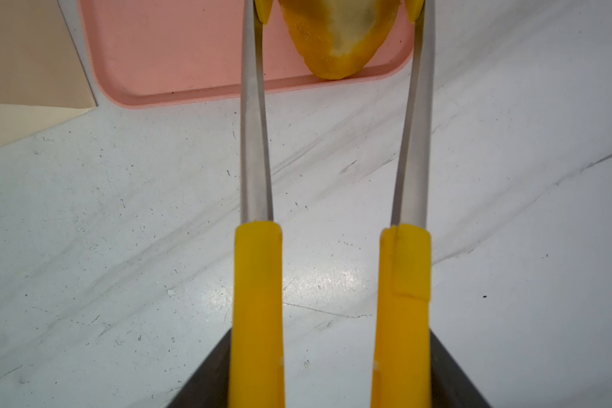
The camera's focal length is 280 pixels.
Straight-line range from the fingertips to the pink tray located at (168, 13): twenty-six centimetres.
